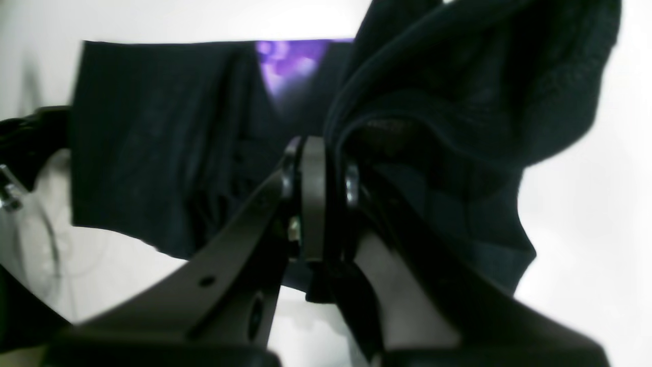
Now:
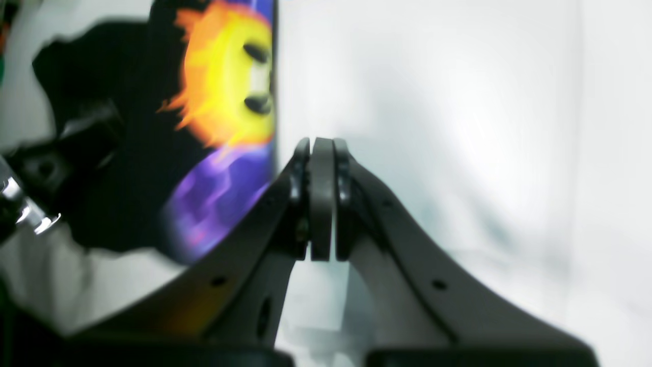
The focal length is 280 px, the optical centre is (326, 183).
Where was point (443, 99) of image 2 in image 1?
hidden
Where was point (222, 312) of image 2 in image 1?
on the gripper
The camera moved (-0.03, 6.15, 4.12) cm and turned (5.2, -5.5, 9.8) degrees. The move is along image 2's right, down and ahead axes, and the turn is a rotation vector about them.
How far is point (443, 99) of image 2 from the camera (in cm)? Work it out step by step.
Match in image 1: hidden, so can't triangulate
Depth ≈ 14.8 cm
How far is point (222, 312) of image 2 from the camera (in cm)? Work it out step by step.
Match in image 1: it moves with the camera, so can't triangulate
Depth ≈ 5.0 cm
